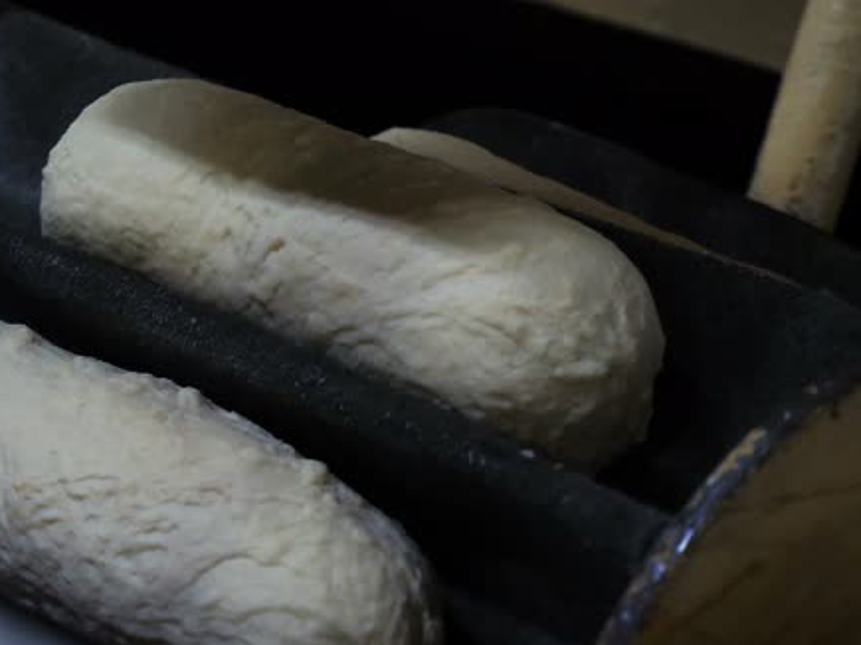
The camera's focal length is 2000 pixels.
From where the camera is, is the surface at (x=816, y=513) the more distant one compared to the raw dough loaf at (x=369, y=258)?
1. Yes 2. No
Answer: 2. No
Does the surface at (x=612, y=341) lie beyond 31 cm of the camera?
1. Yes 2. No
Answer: 1. Yes
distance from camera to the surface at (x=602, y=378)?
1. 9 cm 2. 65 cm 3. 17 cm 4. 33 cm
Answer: 2. 65 cm
